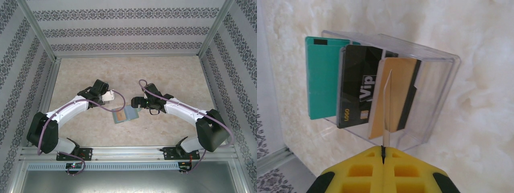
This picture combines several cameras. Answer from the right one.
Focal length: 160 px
Compute the depth of the thin card seen at 386,109 in camera coordinates.
a. 10 centimetres b. 16 centimetres
b
what is distance of the spot at pixel 362,160 to the camera
a. 4 centimetres b. 7 centimetres
b
Straight-line distance, the spot at pixel 319,67 to the thin card seen at 386,109?
a. 14 centimetres b. 8 centimetres
b
distance camera the spot at pixel 482,94
a. 29 centimetres b. 14 centimetres c. 130 centimetres d. 62 centimetres
b
distance camera the spot at pixel 359,112
a. 6 centimetres b. 17 centimetres c. 4 centimetres d. 10 centimetres
b
Looking at this photo, what's the depth of the spot at pixel 422,14?
a. 30 centimetres b. 123 centimetres c. 61 centimetres d. 15 centimetres
d
What distance separates the spot at pixel 391,131 from the camera?
a. 77 centimetres b. 37 centimetres c. 18 centimetres
c
The spot at pixel 447,156 is how far from the camera?
a. 18 centimetres b. 39 centimetres c. 4 centimetres d. 8 centimetres
a
